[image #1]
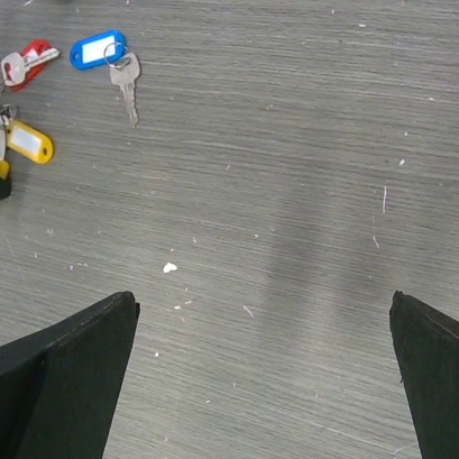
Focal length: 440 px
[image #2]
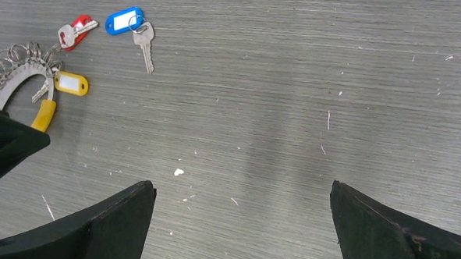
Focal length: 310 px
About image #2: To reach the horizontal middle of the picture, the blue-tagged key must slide right.
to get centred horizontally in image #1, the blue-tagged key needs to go right.
